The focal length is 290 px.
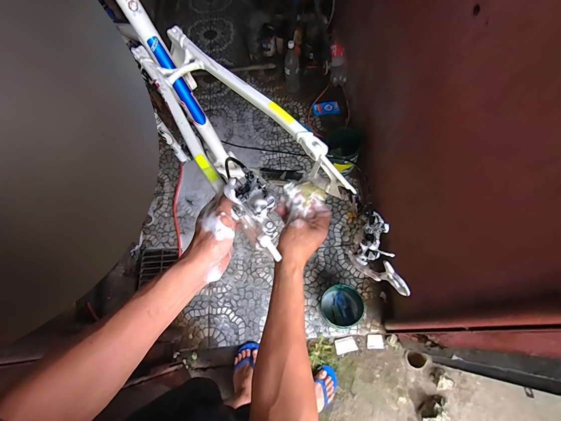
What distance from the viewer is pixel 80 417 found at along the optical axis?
0.992 feet

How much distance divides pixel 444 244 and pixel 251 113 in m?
1.266

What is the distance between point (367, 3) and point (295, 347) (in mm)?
1281

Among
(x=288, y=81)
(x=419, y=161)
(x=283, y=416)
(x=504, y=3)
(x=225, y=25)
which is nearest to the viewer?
(x=283, y=416)

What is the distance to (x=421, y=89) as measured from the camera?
80.8 cm

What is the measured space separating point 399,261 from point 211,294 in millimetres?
840

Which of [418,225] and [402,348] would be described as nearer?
[418,225]

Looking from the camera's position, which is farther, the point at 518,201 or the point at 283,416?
the point at 518,201

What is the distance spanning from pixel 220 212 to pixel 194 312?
3.618ft

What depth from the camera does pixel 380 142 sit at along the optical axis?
1.197 metres

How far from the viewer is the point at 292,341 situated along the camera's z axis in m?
0.407

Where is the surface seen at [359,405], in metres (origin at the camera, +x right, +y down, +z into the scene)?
(0.321, 0.791, 1.178)

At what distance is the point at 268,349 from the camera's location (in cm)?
41.3

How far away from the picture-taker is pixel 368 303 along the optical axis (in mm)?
1270

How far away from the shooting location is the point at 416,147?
89.2cm

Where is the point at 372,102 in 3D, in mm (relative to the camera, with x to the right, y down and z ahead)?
(398, -466, 1256)

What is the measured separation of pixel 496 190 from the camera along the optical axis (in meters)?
0.597

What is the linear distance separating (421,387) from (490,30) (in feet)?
4.165

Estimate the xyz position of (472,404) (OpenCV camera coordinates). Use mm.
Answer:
(771, 777, 1164)

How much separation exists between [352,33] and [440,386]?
5.081ft

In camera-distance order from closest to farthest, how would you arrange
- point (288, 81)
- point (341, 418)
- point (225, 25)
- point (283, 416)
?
point (283, 416) → point (341, 418) → point (288, 81) → point (225, 25)

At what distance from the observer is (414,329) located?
0.949m

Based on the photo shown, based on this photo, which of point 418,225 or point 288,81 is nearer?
point 418,225
